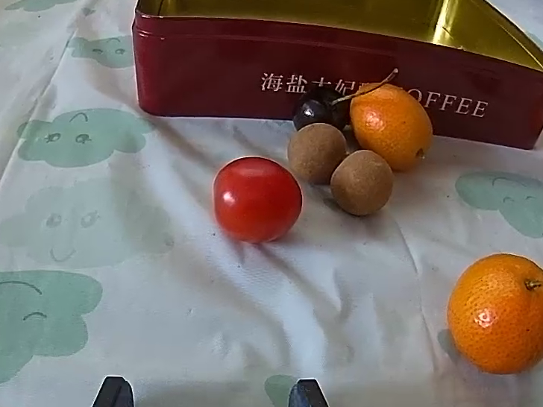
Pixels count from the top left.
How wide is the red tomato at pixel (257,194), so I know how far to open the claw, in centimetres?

3.0 centimetres

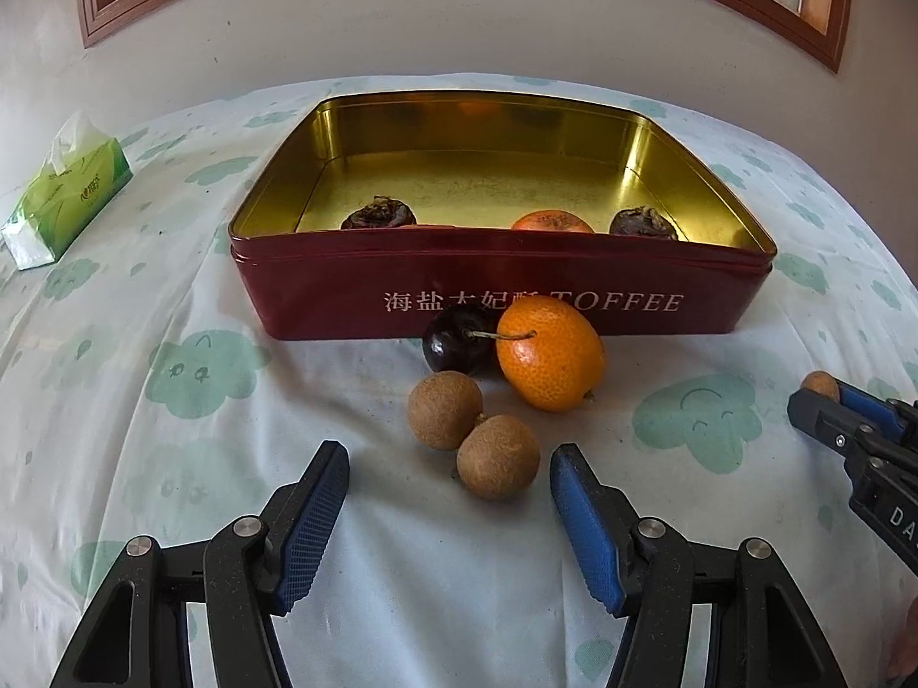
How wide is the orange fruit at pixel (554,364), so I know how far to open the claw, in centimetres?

3.8 centimetres

